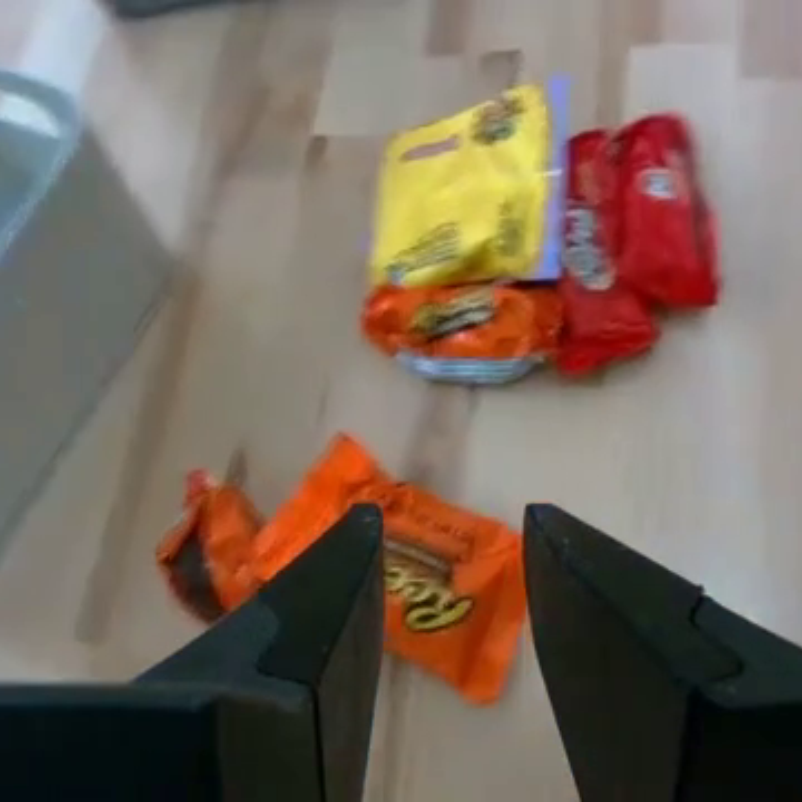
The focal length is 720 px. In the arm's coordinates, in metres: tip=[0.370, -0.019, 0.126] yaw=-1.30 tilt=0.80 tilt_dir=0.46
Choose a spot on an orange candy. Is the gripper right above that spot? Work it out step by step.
Orange candy: pixel (417, 584)
Where the gripper would land: (502, 637)
Error right in the picture ~ -0.024 m
Error up in the picture ~ 0.015 m
Picture right, in the arm's axes = (cos(yaw), sin(yaw)) = (cos(-1.30), sin(-1.30)) = (0.267, -0.964)
Picture up, in the arm's axes = (-sin(yaw), cos(yaw)) = (0.964, 0.267)
Move = error right * picture right + error up * picture up = -0.024 * (0.267, -0.964) + 0.015 * (0.964, 0.267) = (0.008, 0.027) m
Goal = tip + move = (0.370, -0.019) + (0.008, 0.027) = (0.378, 0.008) m
Length of the move = sqrt(0.008**2 + 0.027**2) = 0.028 m
Lined up (within 0.02 m)? 0.028 >= 0.02, so no
